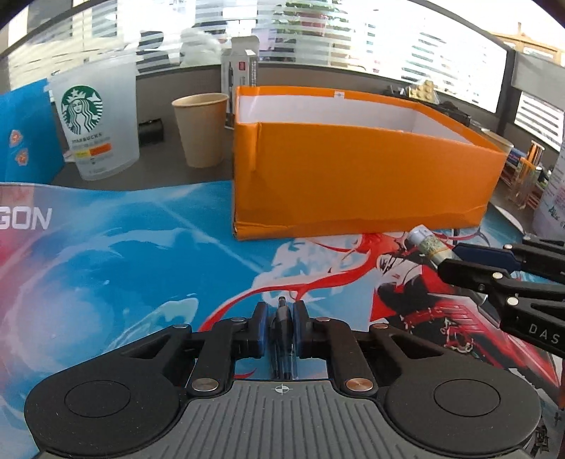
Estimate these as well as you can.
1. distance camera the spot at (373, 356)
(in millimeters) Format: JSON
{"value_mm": 81}
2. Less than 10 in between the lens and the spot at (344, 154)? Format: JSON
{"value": true}
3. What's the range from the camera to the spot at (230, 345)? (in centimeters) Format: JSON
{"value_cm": 7.8}
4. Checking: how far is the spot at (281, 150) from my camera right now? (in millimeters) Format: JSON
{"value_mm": 176}
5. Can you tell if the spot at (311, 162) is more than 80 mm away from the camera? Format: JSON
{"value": true}
